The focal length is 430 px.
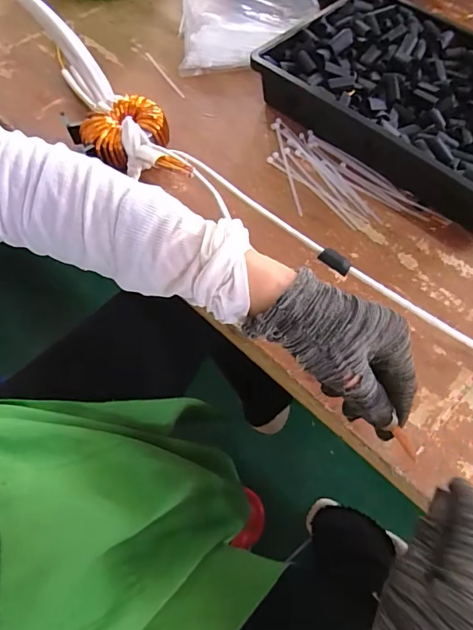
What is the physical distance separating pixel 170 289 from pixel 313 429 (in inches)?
33.38

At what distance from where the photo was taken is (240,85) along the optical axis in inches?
23.34

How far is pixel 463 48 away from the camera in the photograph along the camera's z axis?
0.53 metres

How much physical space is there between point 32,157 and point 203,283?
0.445 ft

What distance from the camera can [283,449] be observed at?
1.06 metres

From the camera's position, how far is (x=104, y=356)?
0.74 m

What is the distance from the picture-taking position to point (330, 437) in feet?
3.41

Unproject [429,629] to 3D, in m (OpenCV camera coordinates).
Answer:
(0.098, 0.159, 0.206)

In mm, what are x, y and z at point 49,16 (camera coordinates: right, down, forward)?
(-214, -349, 538)

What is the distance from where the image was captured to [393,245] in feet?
1.49

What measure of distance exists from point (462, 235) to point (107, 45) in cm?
57.3

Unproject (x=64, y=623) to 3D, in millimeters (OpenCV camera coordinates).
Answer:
(-143, 263, 384)

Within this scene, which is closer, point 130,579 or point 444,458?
point 444,458

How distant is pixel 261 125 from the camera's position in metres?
0.56

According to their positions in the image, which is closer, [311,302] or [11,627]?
[311,302]

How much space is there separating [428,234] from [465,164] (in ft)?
0.30

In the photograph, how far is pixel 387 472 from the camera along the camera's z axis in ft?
1.16

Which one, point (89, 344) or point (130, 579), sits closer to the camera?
point (130, 579)

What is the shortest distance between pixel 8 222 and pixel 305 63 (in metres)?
0.40

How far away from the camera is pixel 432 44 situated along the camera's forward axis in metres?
0.53

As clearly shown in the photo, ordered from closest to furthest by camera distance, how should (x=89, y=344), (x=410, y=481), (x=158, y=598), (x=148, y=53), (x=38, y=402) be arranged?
(x=410, y=481) < (x=158, y=598) < (x=38, y=402) < (x=148, y=53) < (x=89, y=344)

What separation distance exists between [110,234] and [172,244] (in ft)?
0.13

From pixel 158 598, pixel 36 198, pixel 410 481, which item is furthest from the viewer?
pixel 158 598
